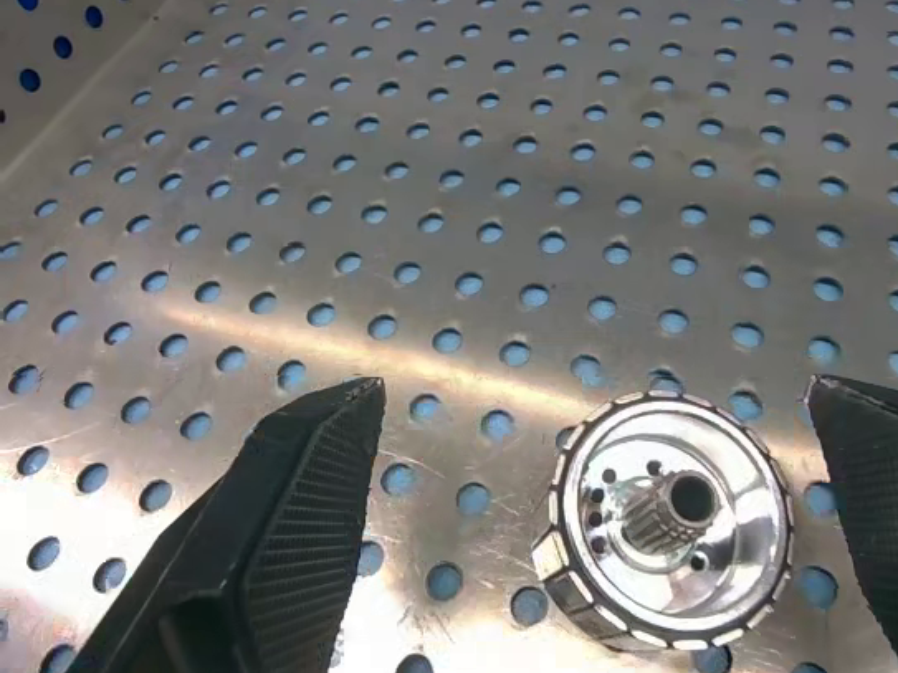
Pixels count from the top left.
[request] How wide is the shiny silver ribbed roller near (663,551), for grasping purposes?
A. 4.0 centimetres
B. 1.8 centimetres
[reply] A.
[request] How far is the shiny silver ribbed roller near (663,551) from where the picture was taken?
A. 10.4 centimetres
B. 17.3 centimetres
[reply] A.
